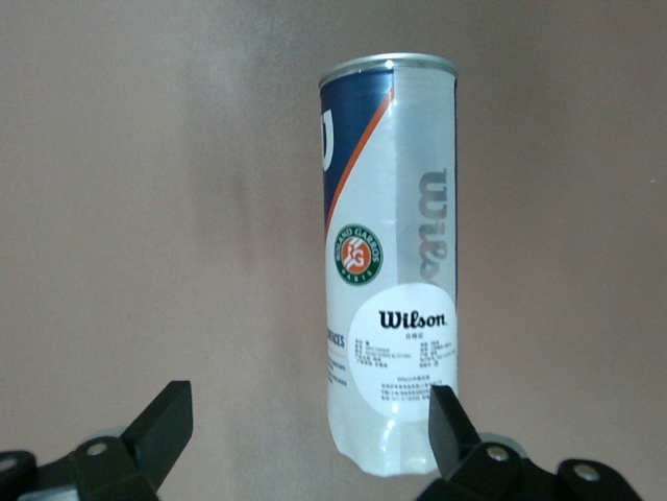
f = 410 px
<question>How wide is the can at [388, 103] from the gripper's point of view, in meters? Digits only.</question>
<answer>0.068</answer>
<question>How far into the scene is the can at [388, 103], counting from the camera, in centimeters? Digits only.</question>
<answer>18.9</answer>
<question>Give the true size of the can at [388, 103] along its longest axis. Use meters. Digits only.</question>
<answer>0.209</answer>
